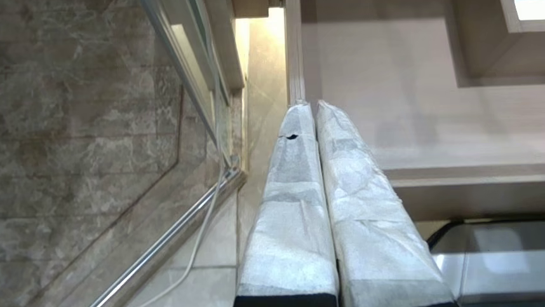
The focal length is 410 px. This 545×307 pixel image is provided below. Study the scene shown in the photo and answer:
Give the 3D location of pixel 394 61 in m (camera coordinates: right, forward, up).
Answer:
(0.116, 0.388, 0.087)

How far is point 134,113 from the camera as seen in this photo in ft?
1.737

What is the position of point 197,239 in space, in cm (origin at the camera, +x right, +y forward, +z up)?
(-8.8, 48.3, -10.0)

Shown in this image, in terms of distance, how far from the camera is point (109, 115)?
0.528m

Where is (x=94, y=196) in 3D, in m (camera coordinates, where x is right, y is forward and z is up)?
(-0.213, 0.494, -0.050)

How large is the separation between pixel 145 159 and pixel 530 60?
1.385 ft

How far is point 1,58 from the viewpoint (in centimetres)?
55.3

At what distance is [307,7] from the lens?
1.329 feet

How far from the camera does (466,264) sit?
33.1 centimetres

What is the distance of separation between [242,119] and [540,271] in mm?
346

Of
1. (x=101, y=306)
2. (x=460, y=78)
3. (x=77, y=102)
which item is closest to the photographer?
(x=460, y=78)

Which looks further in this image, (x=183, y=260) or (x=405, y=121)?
(x=183, y=260)

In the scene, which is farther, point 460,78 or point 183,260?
point 183,260

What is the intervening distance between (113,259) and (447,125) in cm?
38.2

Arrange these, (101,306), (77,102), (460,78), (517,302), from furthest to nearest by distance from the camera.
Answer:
(77,102)
(101,306)
(460,78)
(517,302)

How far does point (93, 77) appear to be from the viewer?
21.42 inches

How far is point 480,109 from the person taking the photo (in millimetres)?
371

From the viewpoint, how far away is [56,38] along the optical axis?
22.09 inches

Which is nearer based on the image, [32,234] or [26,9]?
[32,234]

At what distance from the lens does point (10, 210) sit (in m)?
0.490

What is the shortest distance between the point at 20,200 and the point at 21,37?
23.2cm

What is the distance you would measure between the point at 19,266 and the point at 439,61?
0.503 m

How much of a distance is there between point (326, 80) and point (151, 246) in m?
0.271
